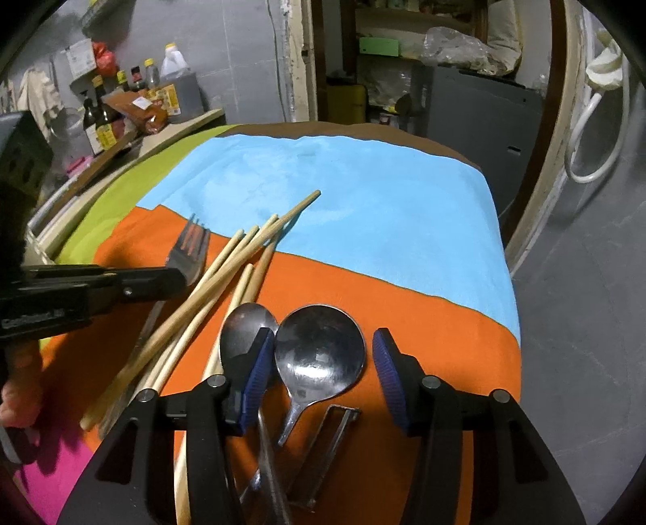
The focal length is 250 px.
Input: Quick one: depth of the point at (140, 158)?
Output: It's roughly 14.5 inches from the lens.
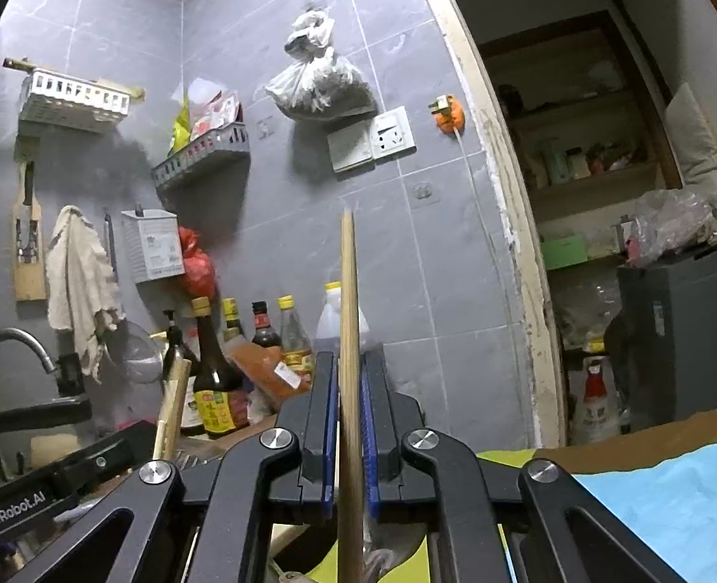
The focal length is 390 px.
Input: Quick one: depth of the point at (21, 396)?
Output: It's roughly 19.9 inches from the lens.
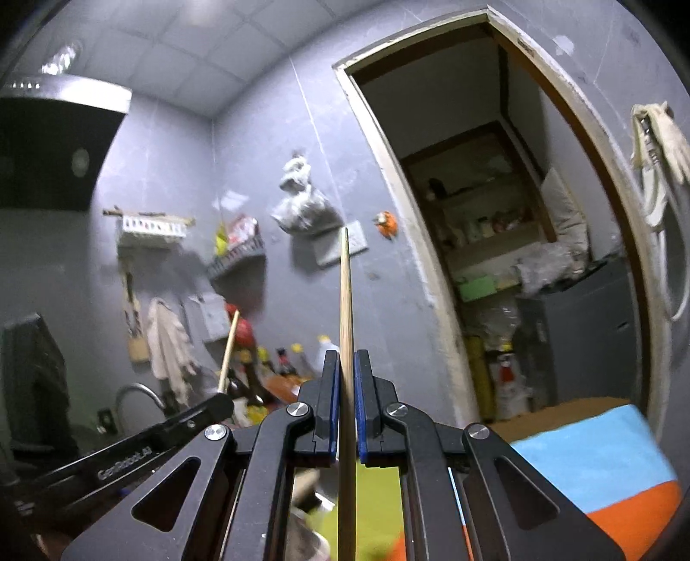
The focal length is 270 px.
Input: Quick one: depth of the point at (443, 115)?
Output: It's roughly 60.1 inches from the lens.
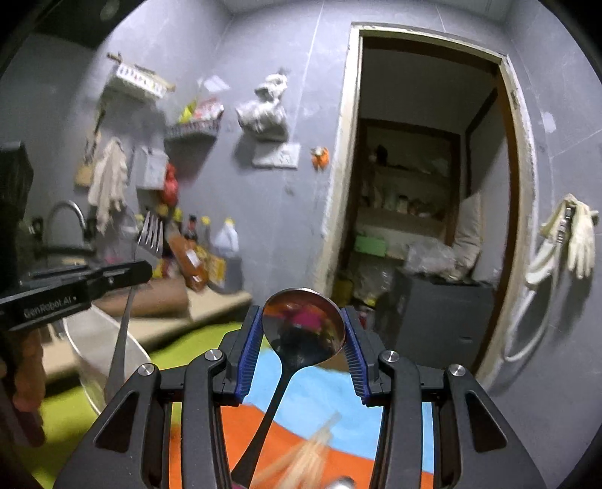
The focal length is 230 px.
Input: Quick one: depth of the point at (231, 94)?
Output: It's roughly 32.5 inches from the lens.
